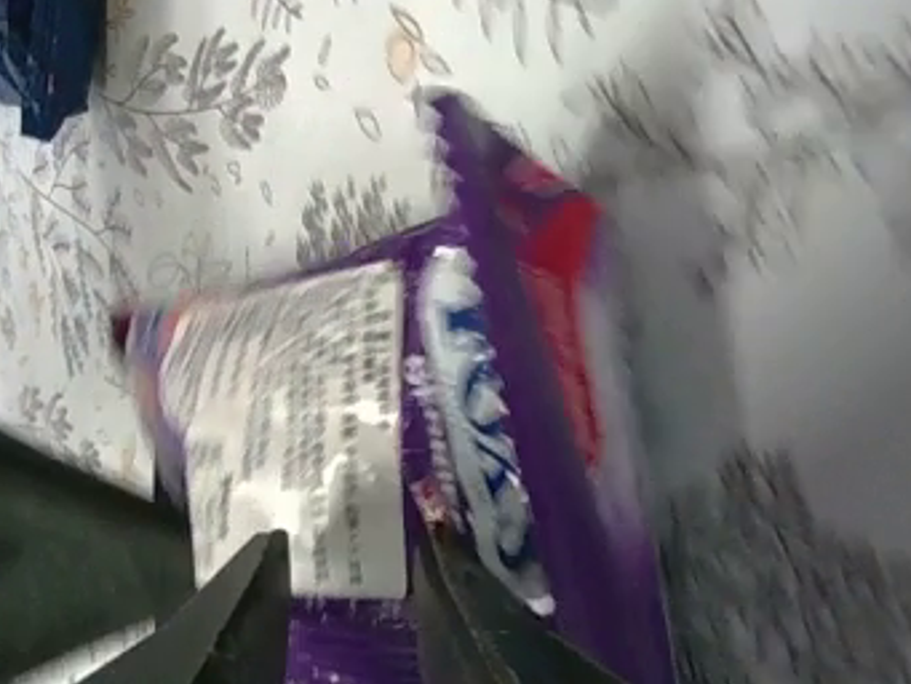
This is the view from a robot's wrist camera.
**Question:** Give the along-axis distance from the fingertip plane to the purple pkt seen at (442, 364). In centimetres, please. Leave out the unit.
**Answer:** 0.7

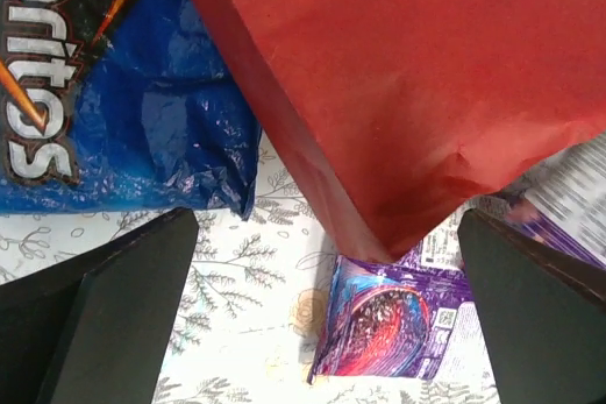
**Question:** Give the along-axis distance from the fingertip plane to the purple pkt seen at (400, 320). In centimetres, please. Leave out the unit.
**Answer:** 1.5

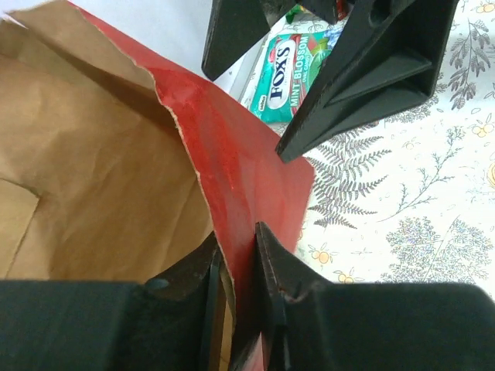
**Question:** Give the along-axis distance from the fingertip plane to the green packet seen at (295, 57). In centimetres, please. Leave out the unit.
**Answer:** 30.4

